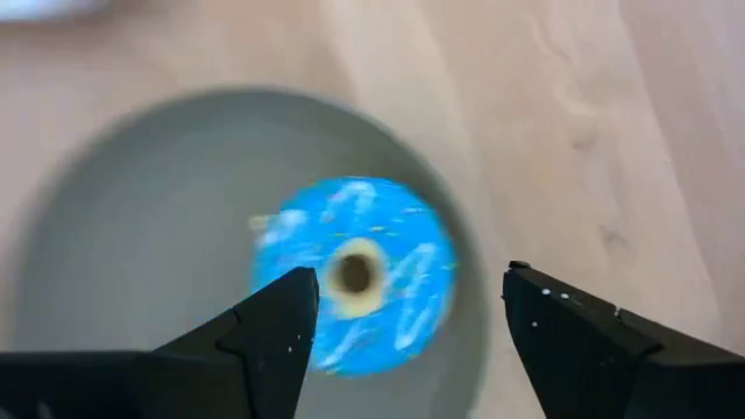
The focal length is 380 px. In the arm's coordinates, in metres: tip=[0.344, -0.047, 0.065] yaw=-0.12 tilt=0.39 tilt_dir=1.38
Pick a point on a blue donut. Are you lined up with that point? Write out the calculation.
Blue donut: at (347, 208)
Where the gripper would land: (400, 263)
Gap right in the image ≈ -0.021 m
Gap up in the image ≈ 0.021 m
Image right, in the arm's axes = (cos(yaw), sin(yaw)) = (cos(-0.12), sin(-0.12)) = (0.993, -0.120)
Image up, in the arm's axes = (-sin(yaw), cos(yaw)) = (0.120, 0.993)
Move = gap right × image right + gap up × image up = -0.021 × (0.993, -0.120) + 0.021 × (0.120, 0.993) = (-0.018, 0.023) m
New position = tip + move = (0.344, -0.047) + (-0.018, 0.023) = (0.326, -0.024) m
Distance to move = √((-0.018)² + 0.023²) = 0.029 m
Lined up (within 0.02 m)? 0.029 ≥ 0.02, so no
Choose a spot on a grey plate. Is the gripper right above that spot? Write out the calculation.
Grey plate: at (135, 262)
Where the gripper would land: (400, 263)
Gap right in the image ≈ -0.114 m
Gap up in the image ≈ -0.003 m
Image right, in the arm's axes = (cos(yaw), sin(yaw)) = (cos(-0.12), sin(-0.12)) = (0.993, -0.120)
Image up, in the arm's axes = (-sin(yaw), cos(yaw)) = (0.120, 0.993)
Move = gap right × image right + gap up × image up = -0.114 × (0.993, -0.120) + (-0.003) × (0.120, 0.993) = (-0.114, 0.011) m
New position = tip + move = (0.344, -0.047) + (-0.114, 0.011) = (0.230, -0.036) m
Distance to move = √((-0.114)² + 0.011²) = 0.115 m
Lined up (within 0.02 m)? 0.115 ≥ 0.02, so no
